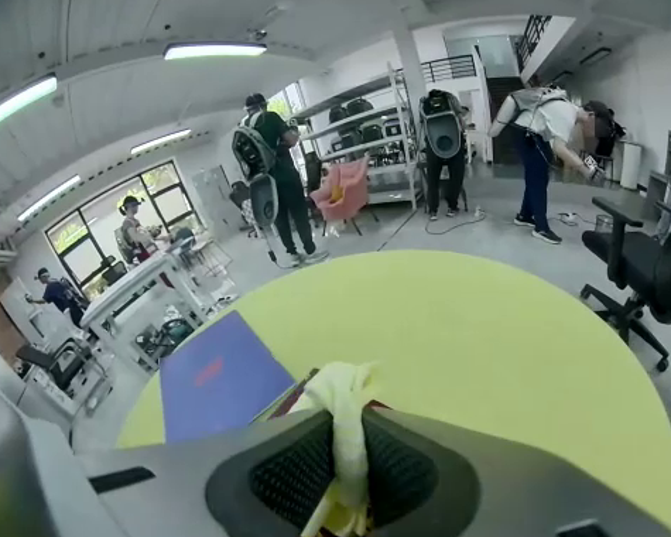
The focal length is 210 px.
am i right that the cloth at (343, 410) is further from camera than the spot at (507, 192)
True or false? False
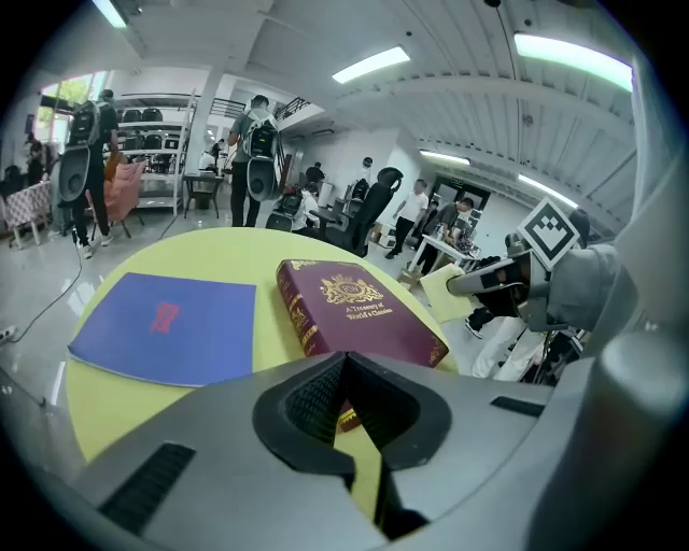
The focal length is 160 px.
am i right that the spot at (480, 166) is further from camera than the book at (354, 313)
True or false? True
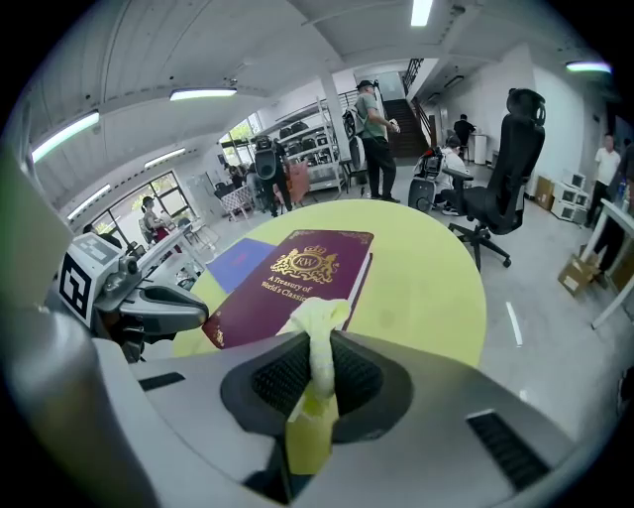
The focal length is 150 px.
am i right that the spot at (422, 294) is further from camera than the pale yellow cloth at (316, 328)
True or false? True
